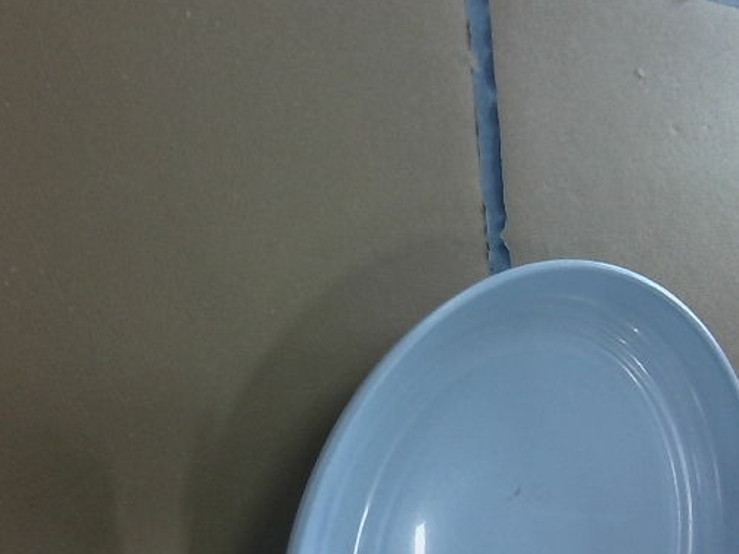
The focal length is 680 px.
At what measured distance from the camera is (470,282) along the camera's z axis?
0.227 meters

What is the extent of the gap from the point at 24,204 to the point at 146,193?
0.028 m

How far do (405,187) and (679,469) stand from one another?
15.9 cm

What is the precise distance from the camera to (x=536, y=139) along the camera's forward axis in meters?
0.245

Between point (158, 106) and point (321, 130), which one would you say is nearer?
point (158, 106)

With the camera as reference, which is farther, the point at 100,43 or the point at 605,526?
the point at 605,526

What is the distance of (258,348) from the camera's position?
7.52 inches

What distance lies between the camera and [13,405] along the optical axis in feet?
0.533

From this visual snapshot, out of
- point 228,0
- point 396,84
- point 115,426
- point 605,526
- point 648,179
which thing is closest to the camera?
point 115,426

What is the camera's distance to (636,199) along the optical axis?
0.879 ft

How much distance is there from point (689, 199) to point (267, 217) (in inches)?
7.37

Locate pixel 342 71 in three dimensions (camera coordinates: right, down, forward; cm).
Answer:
(-0.8, -6.2, 20.9)

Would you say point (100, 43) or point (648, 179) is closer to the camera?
point (100, 43)

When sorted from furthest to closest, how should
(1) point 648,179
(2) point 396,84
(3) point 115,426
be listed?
(1) point 648,179
(2) point 396,84
(3) point 115,426

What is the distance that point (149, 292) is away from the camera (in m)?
0.179

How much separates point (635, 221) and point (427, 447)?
0.423 ft

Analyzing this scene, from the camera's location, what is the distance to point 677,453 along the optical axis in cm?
26.2

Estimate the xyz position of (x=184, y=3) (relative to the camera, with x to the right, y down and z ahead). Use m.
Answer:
(-0.049, -0.073, 0.188)

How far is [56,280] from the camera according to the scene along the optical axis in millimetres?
169

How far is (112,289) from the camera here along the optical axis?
0.573ft

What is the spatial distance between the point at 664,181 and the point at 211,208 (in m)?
0.187

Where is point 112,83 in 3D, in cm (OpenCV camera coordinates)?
(-6.5, -4.9, 17.8)

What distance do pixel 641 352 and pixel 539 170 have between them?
3.06 inches
